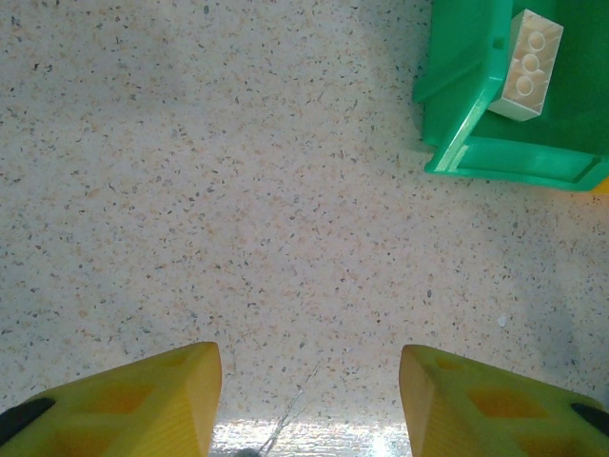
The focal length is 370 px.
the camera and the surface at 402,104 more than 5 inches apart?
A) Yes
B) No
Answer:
A) Yes
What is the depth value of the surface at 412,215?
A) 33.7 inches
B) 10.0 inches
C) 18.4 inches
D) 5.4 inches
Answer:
B) 10.0 inches
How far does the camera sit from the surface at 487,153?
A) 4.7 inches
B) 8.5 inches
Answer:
B) 8.5 inches
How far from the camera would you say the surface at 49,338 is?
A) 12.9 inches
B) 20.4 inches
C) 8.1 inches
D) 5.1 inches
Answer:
C) 8.1 inches
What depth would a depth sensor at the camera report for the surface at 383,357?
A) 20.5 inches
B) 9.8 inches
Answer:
B) 9.8 inches
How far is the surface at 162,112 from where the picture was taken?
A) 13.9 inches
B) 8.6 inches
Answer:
B) 8.6 inches
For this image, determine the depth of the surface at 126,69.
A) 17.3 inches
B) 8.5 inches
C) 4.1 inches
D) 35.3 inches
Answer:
B) 8.5 inches
